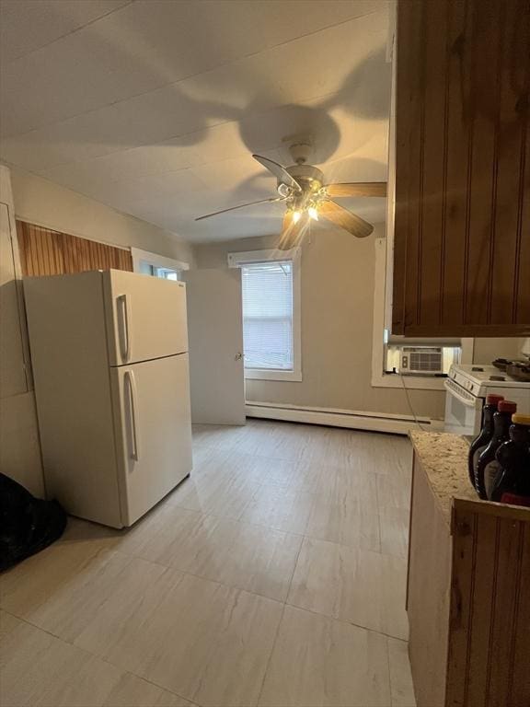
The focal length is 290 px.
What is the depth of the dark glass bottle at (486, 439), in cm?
84.2
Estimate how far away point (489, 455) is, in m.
0.749
